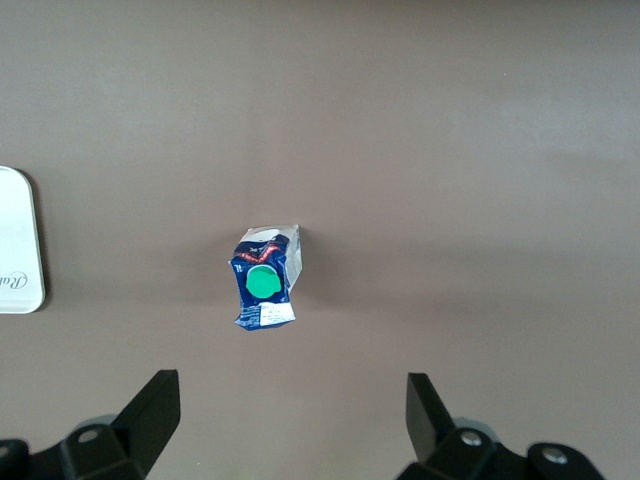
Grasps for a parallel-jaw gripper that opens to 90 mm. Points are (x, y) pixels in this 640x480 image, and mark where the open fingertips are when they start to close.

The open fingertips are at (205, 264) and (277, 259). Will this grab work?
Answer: No

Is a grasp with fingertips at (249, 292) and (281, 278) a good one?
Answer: No

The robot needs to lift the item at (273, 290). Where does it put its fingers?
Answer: [[234, 287], [297, 277]]

